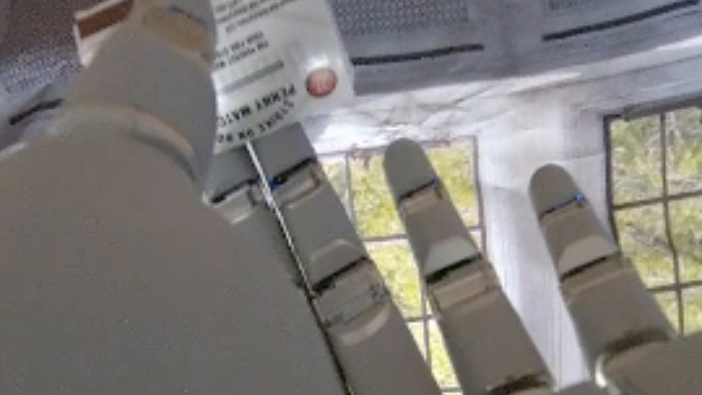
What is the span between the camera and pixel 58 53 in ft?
1.72

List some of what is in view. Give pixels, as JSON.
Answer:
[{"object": "matchbox", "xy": [266, 35]}]

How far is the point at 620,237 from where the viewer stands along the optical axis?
514 millimetres

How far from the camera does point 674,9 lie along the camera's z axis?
52.3 centimetres

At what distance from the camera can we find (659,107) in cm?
52.8

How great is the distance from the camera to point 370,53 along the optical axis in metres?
0.51

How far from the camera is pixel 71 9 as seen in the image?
0.54 m

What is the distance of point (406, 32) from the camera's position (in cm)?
51.9

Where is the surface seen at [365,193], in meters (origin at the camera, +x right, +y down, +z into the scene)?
(0.012, -0.001, 0.503)

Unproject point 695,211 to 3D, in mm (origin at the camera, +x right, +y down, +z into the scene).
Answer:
(308, 14, 527)

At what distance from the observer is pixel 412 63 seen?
515 millimetres
